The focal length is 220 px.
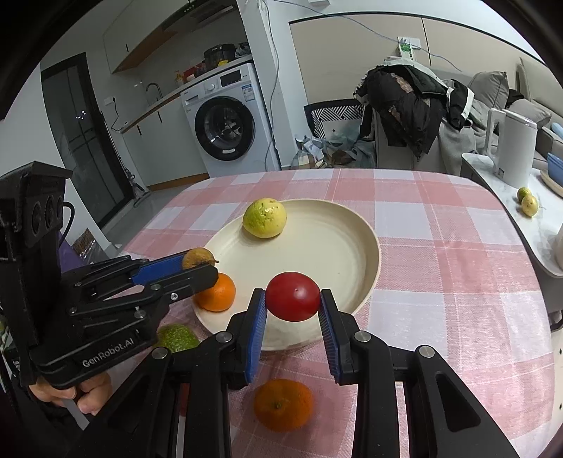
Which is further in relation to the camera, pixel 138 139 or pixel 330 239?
pixel 138 139

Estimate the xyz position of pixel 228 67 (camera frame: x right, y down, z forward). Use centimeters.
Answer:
(-38.8, -111.7, 97.9)

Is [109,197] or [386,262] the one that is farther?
[109,197]

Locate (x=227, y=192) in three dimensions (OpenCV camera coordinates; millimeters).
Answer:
(-127, -106, 418)

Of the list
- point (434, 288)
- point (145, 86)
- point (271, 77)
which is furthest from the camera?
point (145, 86)

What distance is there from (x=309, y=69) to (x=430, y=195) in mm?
1649

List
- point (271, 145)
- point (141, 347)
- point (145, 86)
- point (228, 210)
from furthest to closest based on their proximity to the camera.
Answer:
point (145, 86) > point (271, 145) > point (228, 210) > point (141, 347)

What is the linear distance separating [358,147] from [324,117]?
0.398 meters

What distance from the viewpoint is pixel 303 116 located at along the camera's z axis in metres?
1.402

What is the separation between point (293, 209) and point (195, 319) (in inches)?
7.09

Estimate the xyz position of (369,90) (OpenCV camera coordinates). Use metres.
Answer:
(0.375, -0.723, 0.775)

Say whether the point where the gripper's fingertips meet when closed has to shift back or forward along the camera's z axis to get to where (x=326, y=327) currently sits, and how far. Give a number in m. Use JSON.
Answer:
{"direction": "back", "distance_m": 0.040}

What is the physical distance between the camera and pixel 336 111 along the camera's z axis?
1.426 meters

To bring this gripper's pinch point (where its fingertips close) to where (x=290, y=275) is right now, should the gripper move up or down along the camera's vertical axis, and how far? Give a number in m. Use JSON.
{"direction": "up", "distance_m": 0.020}

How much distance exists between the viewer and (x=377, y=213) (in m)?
0.265

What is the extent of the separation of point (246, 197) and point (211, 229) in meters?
0.095

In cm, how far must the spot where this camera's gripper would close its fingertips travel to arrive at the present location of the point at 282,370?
6.6

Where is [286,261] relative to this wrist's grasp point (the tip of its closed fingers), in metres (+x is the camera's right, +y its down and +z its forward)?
(-0.005, -0.018, 0.105)

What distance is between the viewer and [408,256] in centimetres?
20.1

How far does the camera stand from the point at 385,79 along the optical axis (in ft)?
2.258

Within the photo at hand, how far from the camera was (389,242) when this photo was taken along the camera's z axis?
8.76 inches

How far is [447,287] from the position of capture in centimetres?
16.1

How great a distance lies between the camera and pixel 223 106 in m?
1.152

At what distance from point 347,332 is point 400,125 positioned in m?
0.950

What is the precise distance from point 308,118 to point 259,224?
1.595m

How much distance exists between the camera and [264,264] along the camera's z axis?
23.8 cm

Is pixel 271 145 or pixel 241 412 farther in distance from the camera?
pixel 271 145
